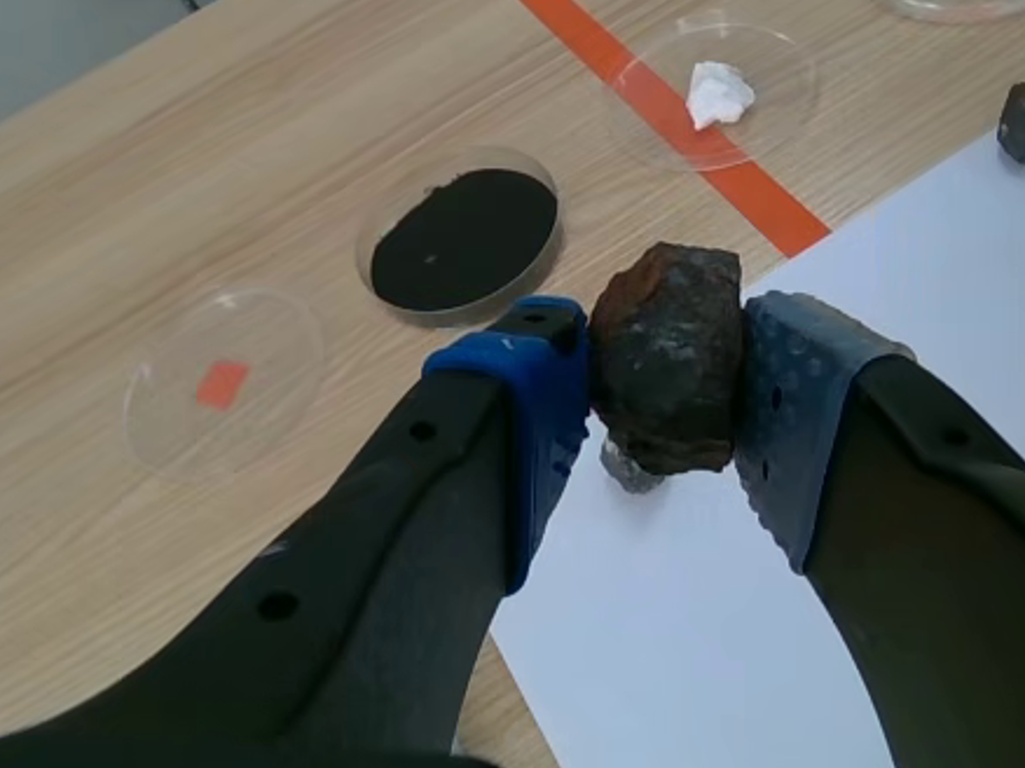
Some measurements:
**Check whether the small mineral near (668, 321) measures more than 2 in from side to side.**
no

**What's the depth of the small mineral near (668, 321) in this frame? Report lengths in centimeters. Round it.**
12 cm

